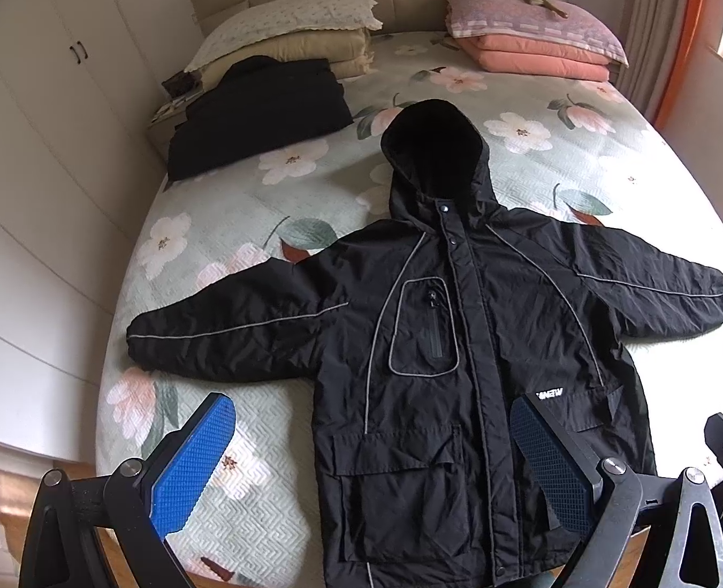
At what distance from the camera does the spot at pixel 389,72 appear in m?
1.016

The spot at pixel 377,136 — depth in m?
0.804

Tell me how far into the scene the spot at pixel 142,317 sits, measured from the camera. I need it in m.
0.588

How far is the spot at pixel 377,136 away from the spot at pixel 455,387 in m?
0.661

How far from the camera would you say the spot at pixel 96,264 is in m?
1.145

